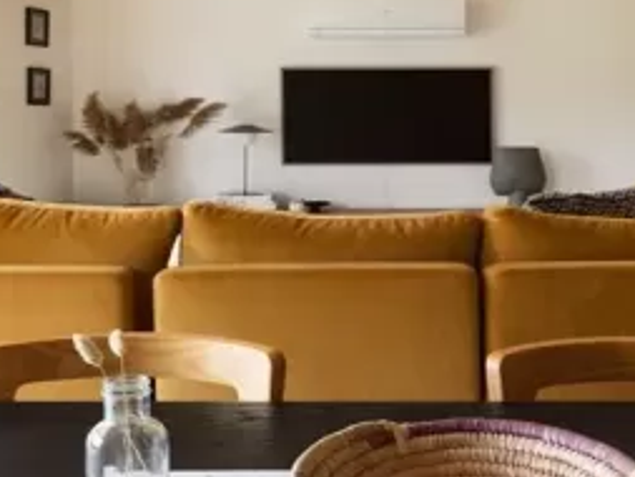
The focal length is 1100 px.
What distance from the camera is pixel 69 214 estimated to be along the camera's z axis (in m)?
3.18

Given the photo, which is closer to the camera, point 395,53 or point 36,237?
point 36,237

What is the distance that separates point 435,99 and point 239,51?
1.42 m

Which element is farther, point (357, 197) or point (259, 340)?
point (357, 197)

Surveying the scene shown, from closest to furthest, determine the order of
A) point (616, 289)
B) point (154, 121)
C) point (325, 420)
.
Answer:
point (325, 420)
point (616, 289)
point (154, 121)

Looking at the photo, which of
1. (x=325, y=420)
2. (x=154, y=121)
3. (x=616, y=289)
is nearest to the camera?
(x=325, y=420)

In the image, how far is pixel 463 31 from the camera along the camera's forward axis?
7524 millimetres

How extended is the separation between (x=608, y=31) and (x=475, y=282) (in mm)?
5210

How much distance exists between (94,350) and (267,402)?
0.34 meters

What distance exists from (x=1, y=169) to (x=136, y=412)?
5960 millimetres

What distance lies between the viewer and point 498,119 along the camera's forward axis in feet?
25.2

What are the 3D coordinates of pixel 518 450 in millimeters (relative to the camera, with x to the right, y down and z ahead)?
(199, 209, 1088)

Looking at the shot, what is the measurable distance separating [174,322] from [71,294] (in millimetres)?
283

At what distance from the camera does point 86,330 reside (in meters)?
2.92

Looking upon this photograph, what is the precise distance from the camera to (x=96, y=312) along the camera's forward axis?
115 inches

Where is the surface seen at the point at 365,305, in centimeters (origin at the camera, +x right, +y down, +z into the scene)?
(13, 18, 292)

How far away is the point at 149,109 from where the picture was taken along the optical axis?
25.4ft

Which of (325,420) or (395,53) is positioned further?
(395,53)

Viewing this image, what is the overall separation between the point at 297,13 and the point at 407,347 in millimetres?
5088

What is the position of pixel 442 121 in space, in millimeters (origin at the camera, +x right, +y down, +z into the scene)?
(880, -819, 7626)

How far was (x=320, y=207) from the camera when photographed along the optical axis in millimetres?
7600

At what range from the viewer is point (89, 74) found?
306 inches

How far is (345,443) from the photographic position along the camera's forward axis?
1069 mm
